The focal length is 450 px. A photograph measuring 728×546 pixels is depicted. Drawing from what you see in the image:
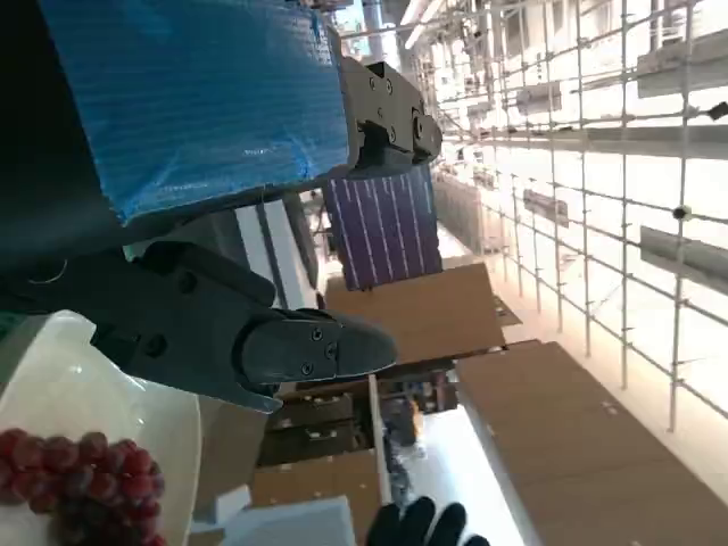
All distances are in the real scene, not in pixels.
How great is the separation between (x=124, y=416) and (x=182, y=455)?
0.067 metres

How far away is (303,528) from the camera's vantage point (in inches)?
43.18

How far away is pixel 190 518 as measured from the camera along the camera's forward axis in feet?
1.313

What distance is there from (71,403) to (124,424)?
74 mm

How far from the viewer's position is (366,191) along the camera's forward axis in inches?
58.61

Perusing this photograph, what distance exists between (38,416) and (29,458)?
0.038 m

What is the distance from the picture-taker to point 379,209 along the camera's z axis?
152.2 cm

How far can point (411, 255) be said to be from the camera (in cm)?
161.9

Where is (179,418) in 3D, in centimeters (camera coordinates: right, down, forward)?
(-18.5, 14.4, 44.9)

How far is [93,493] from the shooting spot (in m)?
0.296

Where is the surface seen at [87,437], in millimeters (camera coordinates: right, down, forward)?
(-195, 115, 313)

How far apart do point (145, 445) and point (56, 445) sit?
14.5 cm

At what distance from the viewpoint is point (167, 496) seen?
0.406m

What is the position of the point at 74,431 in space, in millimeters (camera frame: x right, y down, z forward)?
(-225, 122, 344)

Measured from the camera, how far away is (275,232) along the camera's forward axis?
1.400 metres

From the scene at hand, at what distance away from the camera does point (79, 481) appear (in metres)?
0.288
